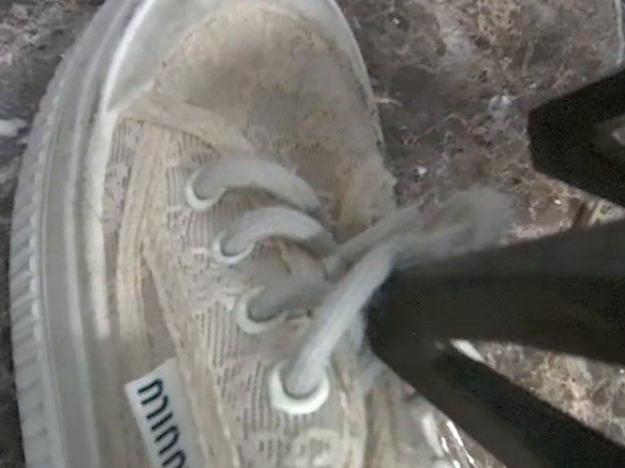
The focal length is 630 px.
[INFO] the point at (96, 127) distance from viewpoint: 13.1 centimetres.
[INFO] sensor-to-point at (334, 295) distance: 10.3 centimetres.
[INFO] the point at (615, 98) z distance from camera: 13.2 centimetres.
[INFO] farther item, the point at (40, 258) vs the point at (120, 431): The point at (40, 258).
